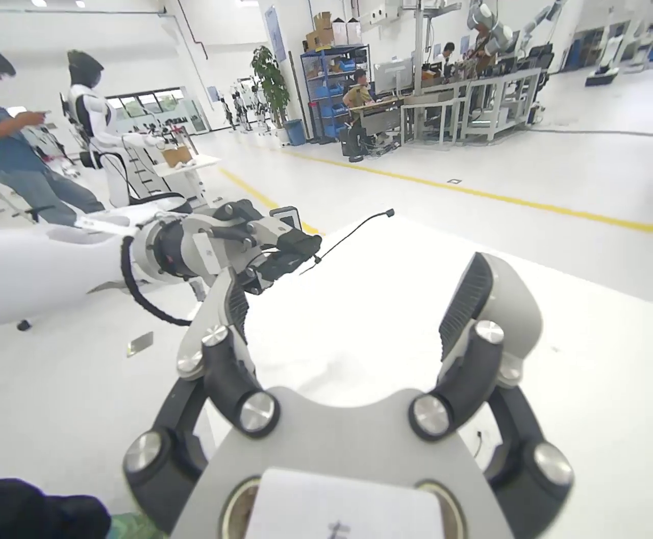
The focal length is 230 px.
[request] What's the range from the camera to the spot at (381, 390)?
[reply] In camera coordinates, the spot at (381, 390) has a depth of 1.0 feet.
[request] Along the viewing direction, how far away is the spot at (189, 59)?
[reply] From the look of it, the spot at (189, 59) is 17.2 feet from the camera.
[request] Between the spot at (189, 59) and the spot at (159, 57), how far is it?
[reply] The direct distance between the spot at (159, 57) and the spot at (189, 59) works out to 1.9 feet.
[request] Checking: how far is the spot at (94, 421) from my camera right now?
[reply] The distance between the lens and the spot at (94, 421) is 3.4 feet.
